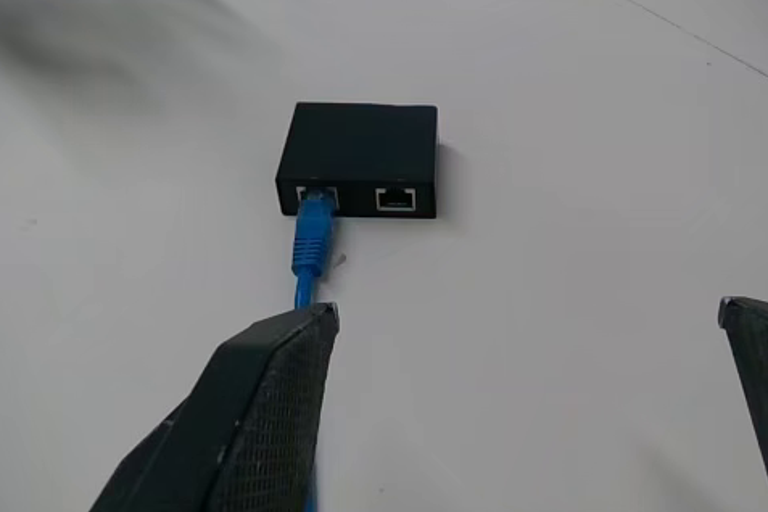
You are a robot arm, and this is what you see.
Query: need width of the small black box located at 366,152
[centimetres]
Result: Around 5.1 cm
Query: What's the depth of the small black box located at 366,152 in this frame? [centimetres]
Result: Around 21.9 cm
